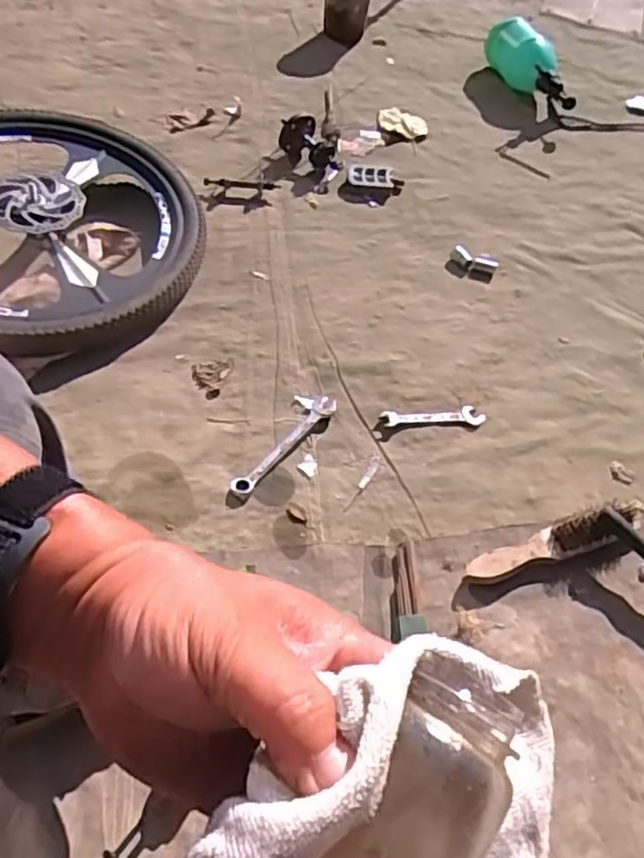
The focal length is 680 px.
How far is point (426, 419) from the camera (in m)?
0.991
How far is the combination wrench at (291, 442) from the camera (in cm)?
93.7
